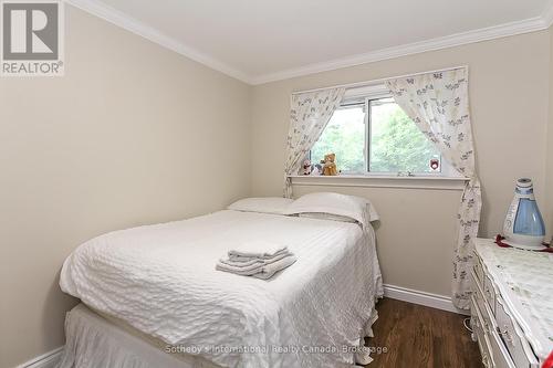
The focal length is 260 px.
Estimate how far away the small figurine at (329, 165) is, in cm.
292.0
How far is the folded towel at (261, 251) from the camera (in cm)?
124.5
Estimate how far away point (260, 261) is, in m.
1.189
